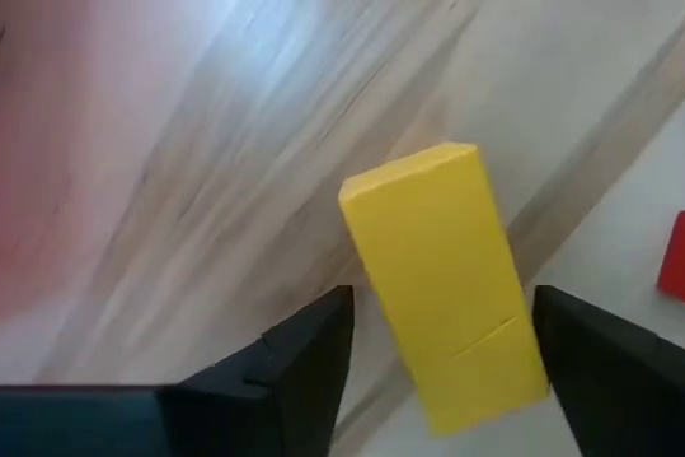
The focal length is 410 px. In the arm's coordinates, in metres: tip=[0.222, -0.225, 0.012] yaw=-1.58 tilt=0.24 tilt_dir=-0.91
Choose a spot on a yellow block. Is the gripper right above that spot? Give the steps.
Yellow block: pixel (444, 283)
Where the gripper would land: (439, 304)
Offset right in the picture: about -0.006 m
Offset up in the picture: about 0.015 m
Picture right, in the arm's axes = (cos(yaw), sin(yaw)) = (cos(-1.58), sin(-1.58)) = (-0.009, -1.000)
Picture up, in the arm's axes = (-sin(yaw), cos(yaw)) = (1.000, -0.009)
Move = offset right * picture right + offset up * picture up = -0.006 * (-0.009, -1.000) + 0.015 * (1.000, -0.009) = (0.015, 0.006) m
Target = tip + move = (0.222, -0.225) + (0.015, 0.006) = (0.237, -0.219) m
Length of the move = sqrt(0.015^2 + 0.006^2) = 0.016 m
Lined up (within 0.02 m)? 0.016 < 0.02, so yes
